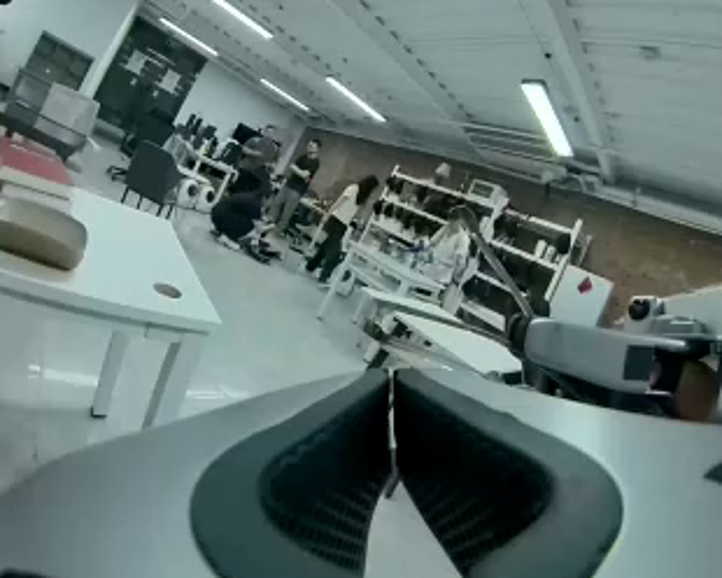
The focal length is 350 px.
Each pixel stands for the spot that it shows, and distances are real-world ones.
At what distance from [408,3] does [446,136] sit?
6.851 feet

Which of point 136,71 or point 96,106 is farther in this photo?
point 136,71

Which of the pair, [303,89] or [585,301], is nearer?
[585,301]

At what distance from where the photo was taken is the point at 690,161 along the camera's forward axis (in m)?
2.470

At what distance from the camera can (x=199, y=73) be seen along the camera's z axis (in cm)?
396.5

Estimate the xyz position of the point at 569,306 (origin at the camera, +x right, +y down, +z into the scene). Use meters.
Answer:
(2.111, 0.258, 3.326)

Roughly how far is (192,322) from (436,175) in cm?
424.9

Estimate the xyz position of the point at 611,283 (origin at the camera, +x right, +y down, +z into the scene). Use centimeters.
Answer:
(250.3, 5.2, 311.7)

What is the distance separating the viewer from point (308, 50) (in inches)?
160.95

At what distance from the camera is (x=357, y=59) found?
391.1 cm

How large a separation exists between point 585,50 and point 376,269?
2.709 metres

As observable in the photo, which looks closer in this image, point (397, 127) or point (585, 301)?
point (585, 301)

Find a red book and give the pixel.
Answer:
[36, 168]

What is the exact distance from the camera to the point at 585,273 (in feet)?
10.712

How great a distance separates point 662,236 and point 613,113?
1653mm

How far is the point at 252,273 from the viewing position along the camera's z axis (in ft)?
11.737

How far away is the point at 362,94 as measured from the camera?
4.267 metres

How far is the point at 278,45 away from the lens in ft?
12.063
